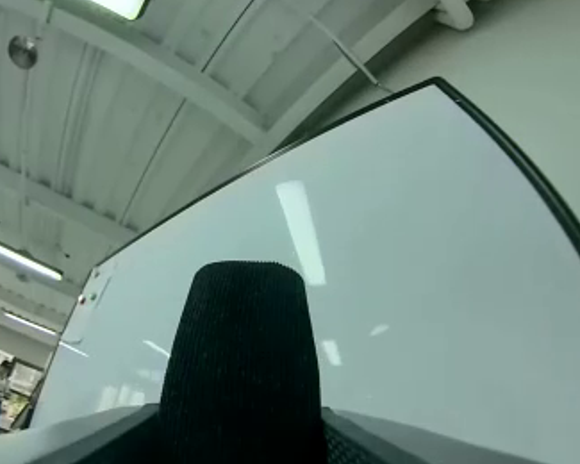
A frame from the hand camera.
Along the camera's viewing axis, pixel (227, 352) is 3.6 inches out.
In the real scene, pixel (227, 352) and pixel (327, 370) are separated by 7.5 inches, point to point.
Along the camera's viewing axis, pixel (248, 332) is 3.8 inches out.
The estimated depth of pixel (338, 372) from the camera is 9.5 inches.
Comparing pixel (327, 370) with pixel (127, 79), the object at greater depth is pixel (127, 79).
